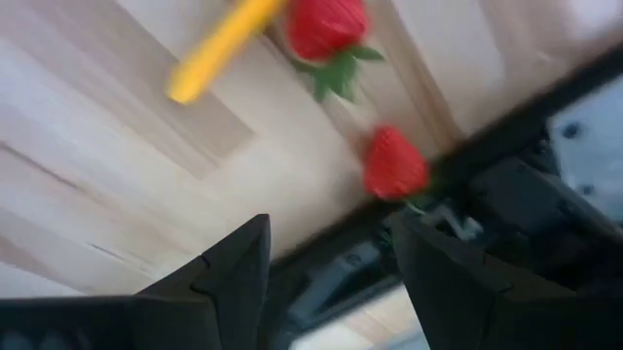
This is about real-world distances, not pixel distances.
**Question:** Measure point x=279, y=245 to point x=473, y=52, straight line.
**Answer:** About 16.1 centimeters apart.

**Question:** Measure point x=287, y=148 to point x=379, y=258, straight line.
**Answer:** About 8.9 centimeters apart.

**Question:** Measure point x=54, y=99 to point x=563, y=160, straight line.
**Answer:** About 25.5 centimeters apart.

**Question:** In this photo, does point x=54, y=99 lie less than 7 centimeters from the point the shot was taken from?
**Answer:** No

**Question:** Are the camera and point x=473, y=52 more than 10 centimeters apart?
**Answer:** Yes

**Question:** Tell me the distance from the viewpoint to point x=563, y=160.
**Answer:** 17.0 centimeters.

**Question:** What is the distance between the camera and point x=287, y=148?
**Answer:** Looks like 17.3 centimeters.

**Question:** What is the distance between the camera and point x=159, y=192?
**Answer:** It's about 17.9 centimeters away.

